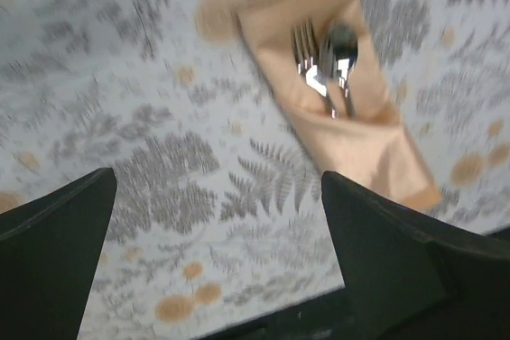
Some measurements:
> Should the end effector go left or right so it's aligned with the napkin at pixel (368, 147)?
Right
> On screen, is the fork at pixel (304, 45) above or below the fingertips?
Above
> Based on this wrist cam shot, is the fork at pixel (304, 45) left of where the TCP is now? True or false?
False
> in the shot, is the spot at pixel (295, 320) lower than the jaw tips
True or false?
True
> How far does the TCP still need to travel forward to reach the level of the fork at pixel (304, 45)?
15.3 cm
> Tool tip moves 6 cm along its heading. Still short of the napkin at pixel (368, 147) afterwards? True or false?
True
